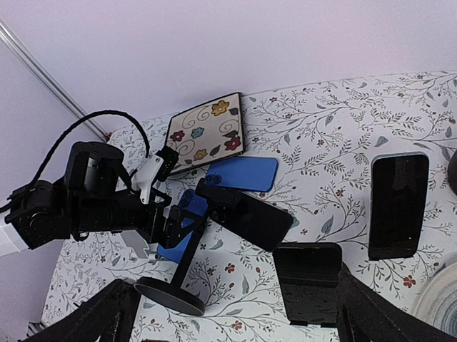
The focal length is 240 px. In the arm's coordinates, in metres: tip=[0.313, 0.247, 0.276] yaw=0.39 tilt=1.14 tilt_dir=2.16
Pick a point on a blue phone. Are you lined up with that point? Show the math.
Blue phone: pixel (251, 174)
Going straight down, the gripper lands at: (305, 312)
Gap right in the image ≈ -0.066 m
Gap up in the image ≈ 0.258 m
Image right, in the arm's axes = (cos(yaw), sin(yaw)) = (cos(0.39), sin(0.39)) = (0.925, 0.380)
Image up, in the arm's axes = (-sin(yaw), cos(yaw)) = (-0.380, 0.925)
Move = gap right · image right + gap up · image up = -0.066 · (0.925, 0.380) + 0.258 · (-0.380, 0.925) = (-0.159, 0.214) m
New position = tip + move = (0.313, 0.247) + (-0.159, 0.214) = (0.154, 0.461) m
Length of the move = √((-0.159)² + 0.214²) = 0.267 m
Lined up (within 0.02 m)? 0.267 ≥ 0.02, so no
